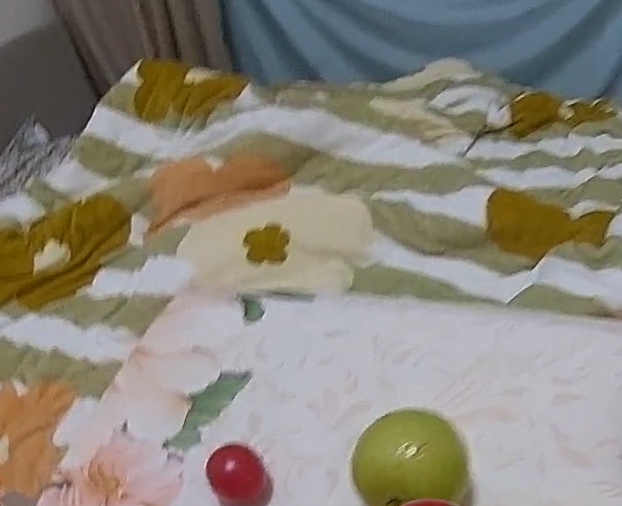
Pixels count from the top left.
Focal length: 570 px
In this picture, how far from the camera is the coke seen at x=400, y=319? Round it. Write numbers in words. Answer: No coke in this image.
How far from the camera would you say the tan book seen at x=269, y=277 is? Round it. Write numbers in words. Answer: No tan book in this image.
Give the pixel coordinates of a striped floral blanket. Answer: x=463, y=206
